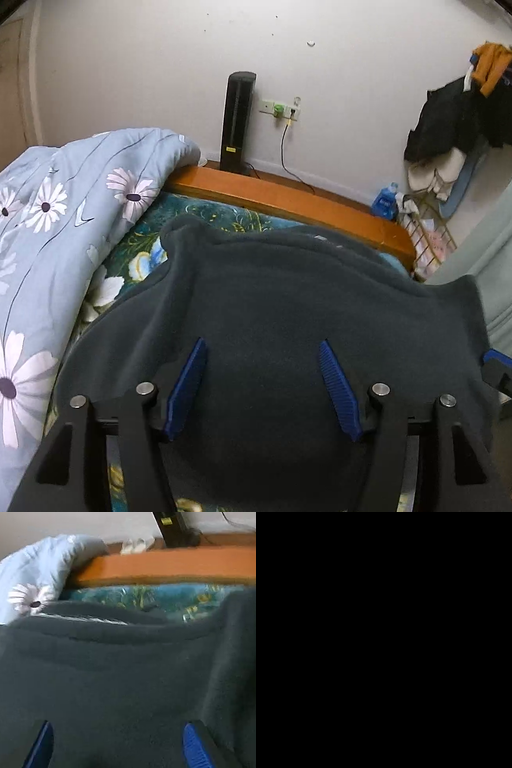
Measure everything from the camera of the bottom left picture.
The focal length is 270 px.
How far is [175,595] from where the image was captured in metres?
0.52

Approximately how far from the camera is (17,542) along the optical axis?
7.686 ft

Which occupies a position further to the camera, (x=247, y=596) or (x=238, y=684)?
(x=247, y=596)

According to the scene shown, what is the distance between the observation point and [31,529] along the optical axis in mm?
2146

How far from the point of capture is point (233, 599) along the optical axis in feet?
0.55

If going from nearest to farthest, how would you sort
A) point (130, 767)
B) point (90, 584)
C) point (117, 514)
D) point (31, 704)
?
point (130, 767), point (31, 704), point (90, 584), point (117, 514)

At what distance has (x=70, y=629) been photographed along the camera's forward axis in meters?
0.22

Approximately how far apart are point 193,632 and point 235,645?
0.141ft

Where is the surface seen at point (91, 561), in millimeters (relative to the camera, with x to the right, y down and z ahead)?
(-102, -223, 726)

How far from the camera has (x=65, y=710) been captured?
17.4 cm

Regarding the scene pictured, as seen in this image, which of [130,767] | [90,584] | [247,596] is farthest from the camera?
[90,584]

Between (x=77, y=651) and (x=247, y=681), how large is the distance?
129mm

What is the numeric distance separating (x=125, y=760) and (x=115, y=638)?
9.5cm

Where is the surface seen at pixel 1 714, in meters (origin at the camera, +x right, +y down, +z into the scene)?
(-0.098, 0.057, 0.186)

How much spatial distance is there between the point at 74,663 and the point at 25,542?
2483 mm

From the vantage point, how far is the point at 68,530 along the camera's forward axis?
2036mm

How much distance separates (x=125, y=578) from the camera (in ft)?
1.98

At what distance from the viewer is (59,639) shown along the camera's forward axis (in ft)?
0.73

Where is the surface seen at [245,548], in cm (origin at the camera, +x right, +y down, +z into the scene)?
(25.5, -20.0, 51.6)

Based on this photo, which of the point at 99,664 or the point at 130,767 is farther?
the point at 99,664

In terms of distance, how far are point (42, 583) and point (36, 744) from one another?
0.61m

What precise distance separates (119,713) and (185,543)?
159.7 cm

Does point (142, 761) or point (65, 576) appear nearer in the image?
point (142, 761)
